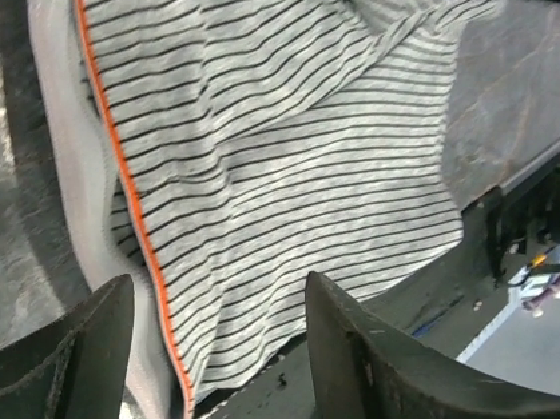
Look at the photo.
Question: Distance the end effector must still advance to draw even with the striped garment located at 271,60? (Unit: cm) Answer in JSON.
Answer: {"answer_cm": 11.9}

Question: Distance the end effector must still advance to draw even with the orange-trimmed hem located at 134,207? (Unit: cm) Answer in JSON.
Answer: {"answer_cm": 4.1}

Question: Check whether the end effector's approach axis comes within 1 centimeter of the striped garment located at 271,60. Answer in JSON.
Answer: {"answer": false}

